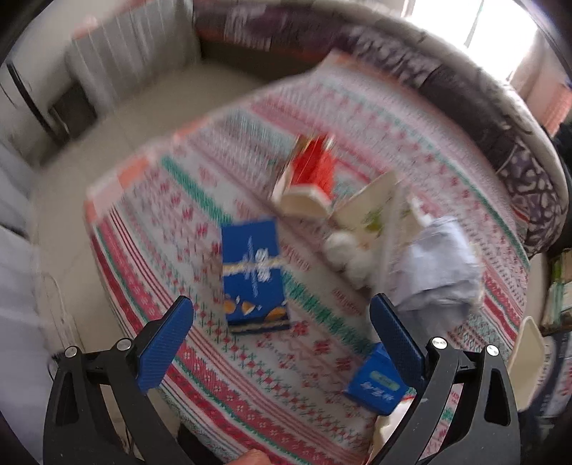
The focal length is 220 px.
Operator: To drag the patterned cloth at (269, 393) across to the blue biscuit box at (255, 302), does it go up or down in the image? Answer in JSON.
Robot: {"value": "up"}
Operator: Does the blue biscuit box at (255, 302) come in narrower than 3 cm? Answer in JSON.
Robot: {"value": false}
